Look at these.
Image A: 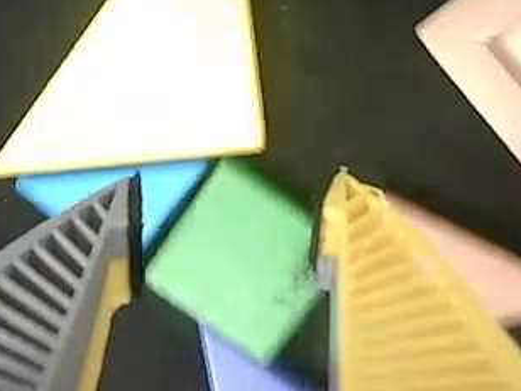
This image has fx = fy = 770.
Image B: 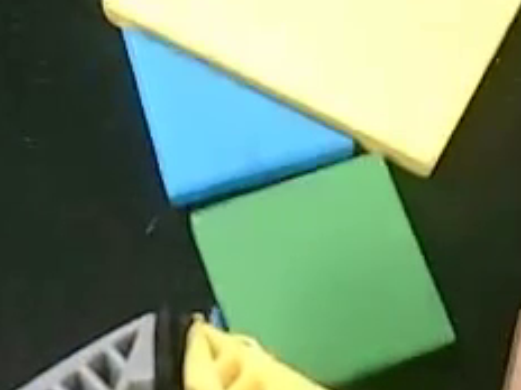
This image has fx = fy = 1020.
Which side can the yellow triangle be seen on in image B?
right
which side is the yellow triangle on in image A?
left
